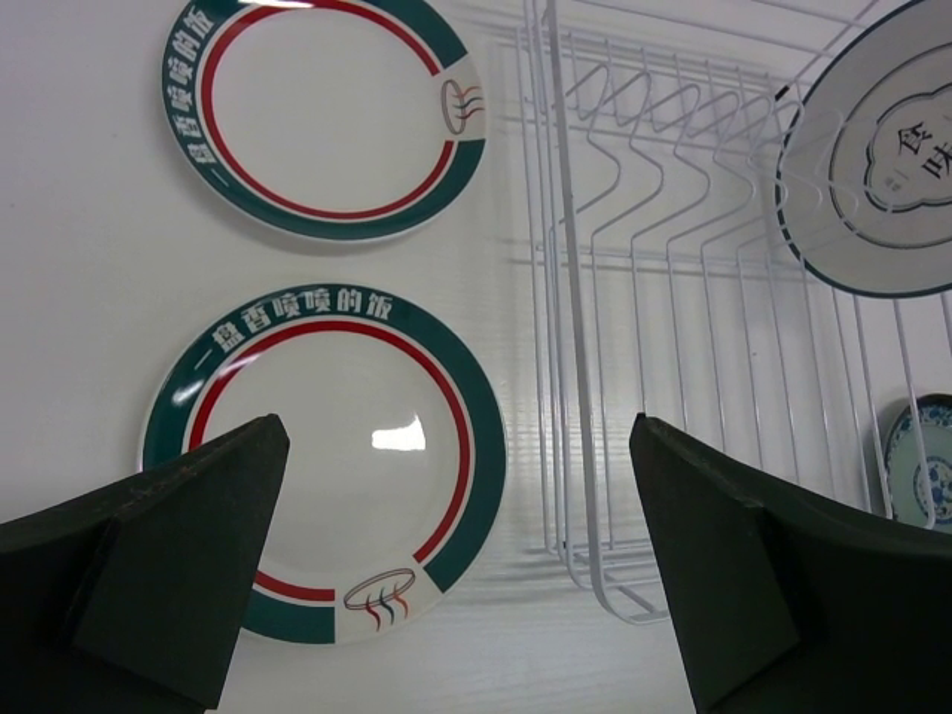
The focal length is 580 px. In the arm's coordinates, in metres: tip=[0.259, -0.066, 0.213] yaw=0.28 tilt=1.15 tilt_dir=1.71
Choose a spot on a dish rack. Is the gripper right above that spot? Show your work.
Dish rack: at (679, 308)
Spot straight below the gripper: (364, 477)
Error right in the image ≈ 0.226 m
Error up in the image ≈ 0.125 m
Image right, in the arm's axes = (cos(yaw), sin(yaw)) = (cos(0.28), sin(0.28)) = (0.961, 0.276)
Image up, in the arm's axes = (-sin(yaw), cos(yaw)) = (-0.276, 0.961)
Move = error right × image right + error up × image up = 0.226 × (0.961, 0.276) + 0.125 × (-0.276, 0.961) = (0.183, 0.183) m
New position = tip + move = (0.259, -0.066) + (0.183, 0.183) = (0.442, 0.117) m
Distance to move = √(0.183² + 0.183²) = 0.259 m
Lined up (within 0.02 m)? 0.259 ≥ 0.02, so no
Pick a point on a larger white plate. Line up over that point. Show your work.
Larger white plate: at (870, 140)
Spot straight below the gripper: (364, 477)
Error right in the image ≈ 0.317 m
Error up in the image ≈ 0.221 m
Image right, in the arm's axes = (cos(yaw), sin(yaw)) = (cos(0.28), sin(0.28)) = (0.961, 0.276)
Image up, in the arm's axes = (-sin(yaw), cos(yaw)) = (-0.276, 0.961)
Move = error right × image right + error up × image up = 0.317 × (0.961, 0.276) + 0.221 × (-0.276, 0.961) = (0.244, 0.300) m
New position = tip + move = (0.259, -0.066) + (0.244, 0.300) = (0.503, 0.234) m
Distance to move = √(0.244² + 0.300²) = 0.387 m
Lined up before moving (within 0.02 m)? 0.387 ≥ 0.02, so no
